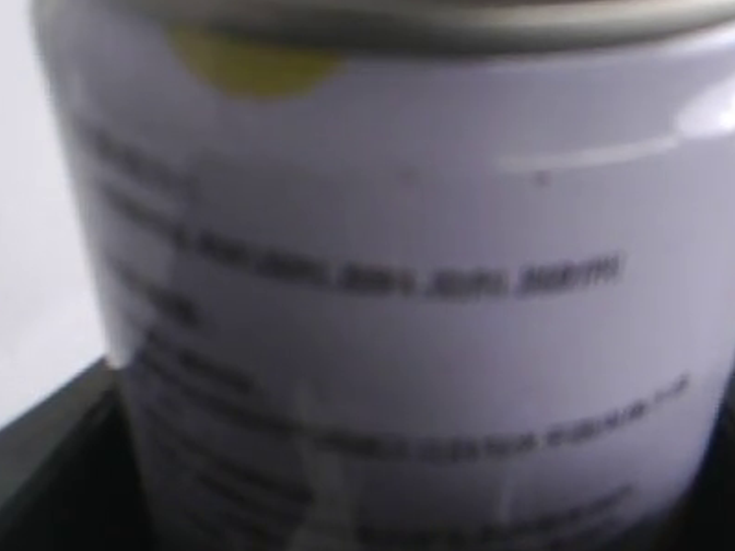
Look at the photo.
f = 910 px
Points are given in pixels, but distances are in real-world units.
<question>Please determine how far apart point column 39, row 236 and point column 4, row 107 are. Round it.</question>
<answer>3 centimetres</answer>
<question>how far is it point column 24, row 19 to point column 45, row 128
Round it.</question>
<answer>3 centimetres</answer>
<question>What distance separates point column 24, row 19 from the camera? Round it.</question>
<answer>24 centimetres</answer>
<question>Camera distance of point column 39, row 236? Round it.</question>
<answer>24 centimetres</answer>
